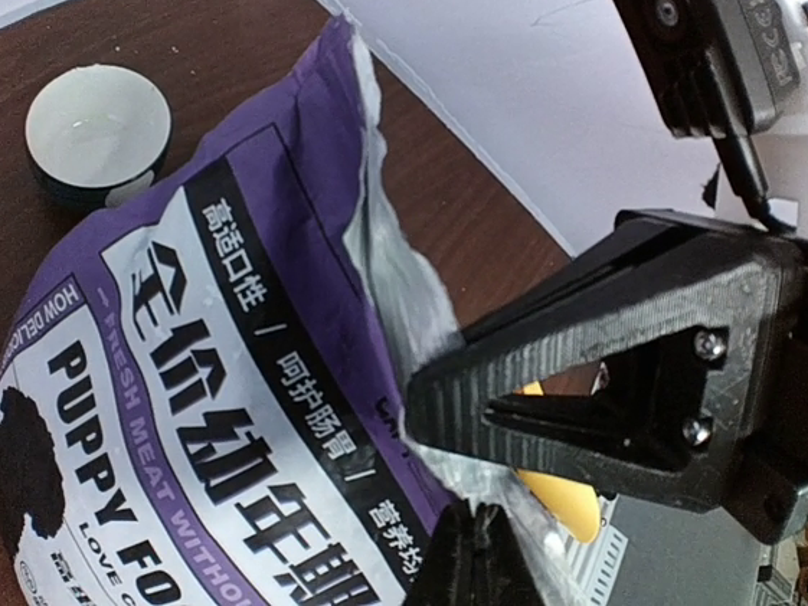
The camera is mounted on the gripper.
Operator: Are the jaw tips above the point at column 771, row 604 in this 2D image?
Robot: yep
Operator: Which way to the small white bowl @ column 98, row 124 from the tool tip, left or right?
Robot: left
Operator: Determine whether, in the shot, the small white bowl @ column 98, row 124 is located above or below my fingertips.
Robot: above
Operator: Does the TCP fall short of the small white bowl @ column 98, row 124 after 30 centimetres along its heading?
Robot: nope
